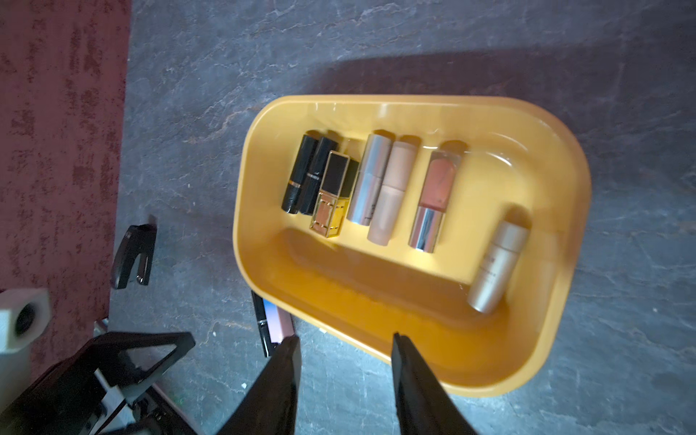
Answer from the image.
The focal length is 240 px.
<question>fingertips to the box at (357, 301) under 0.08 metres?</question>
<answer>no</answer>
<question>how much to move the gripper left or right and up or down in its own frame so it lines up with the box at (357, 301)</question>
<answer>0.012 metres to the right / 0.081 metres down</answer>
